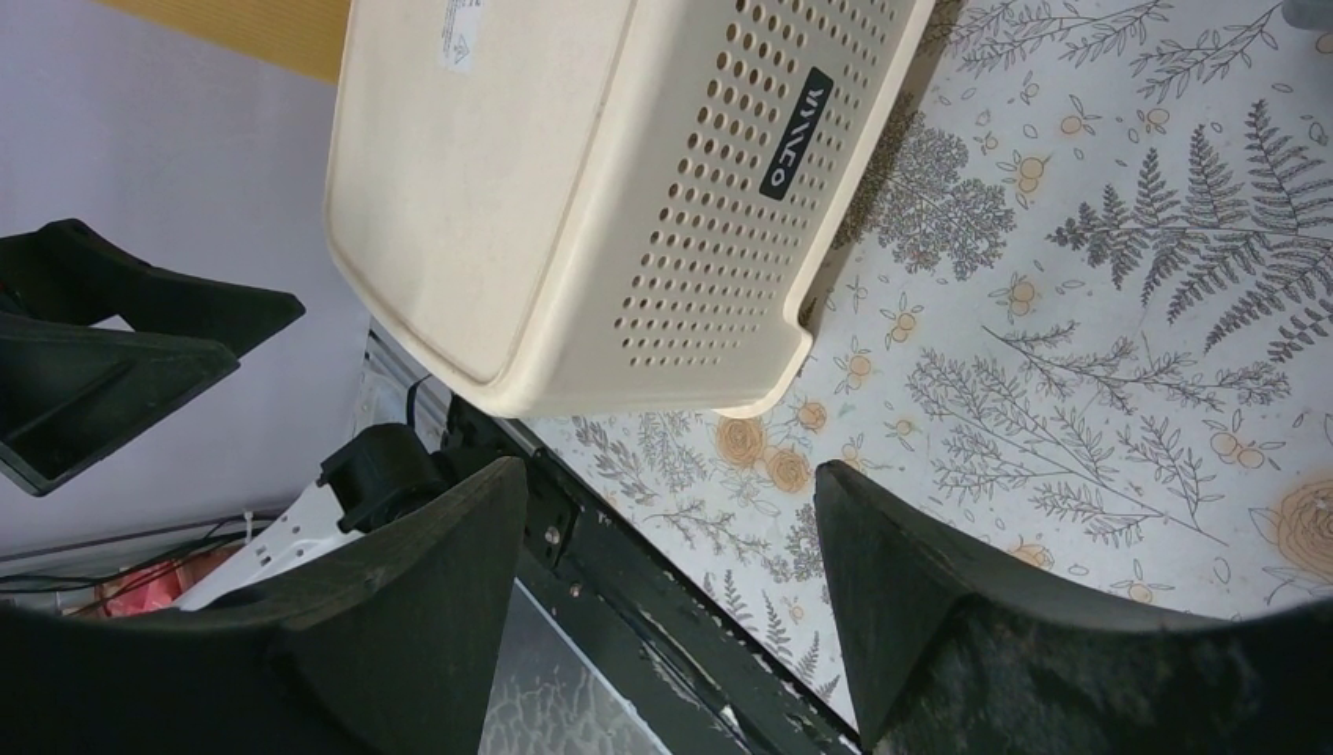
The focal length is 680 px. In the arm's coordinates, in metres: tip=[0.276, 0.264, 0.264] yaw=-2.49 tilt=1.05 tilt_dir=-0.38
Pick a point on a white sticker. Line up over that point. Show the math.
White sticker: at (459, 54)
Where the gripper would land: (1014, 405)
Offset right in the picture ≈ -0.183 m
Offset up in the picture ≈ 0.165 m
Picture right, in the arm's axes = (cos(yaw), sin(yaw)) = (cos(-2.49), sin(-2.49)) = (-0.795, -0.606)
Picture up, in the arm's axes = (-sin(yaw), cos(yaw)) = (0.606, -0.795)
Move = offset right × picture right + offset up × picture up = -0.183 × (-0.795, -0.606) + 0.165 × (0.606, -0.795) = (0.245, -0.020) m
Target = tip + move = (0.276, 0.264) + (0.245, -0.020) = (0.521, 0.244) m
Distance to move = √(0.245² + (-0.020)²) = 0.246 m
Lined up already (within 0.02 m)? 0.246 ≥ 0.02, so no
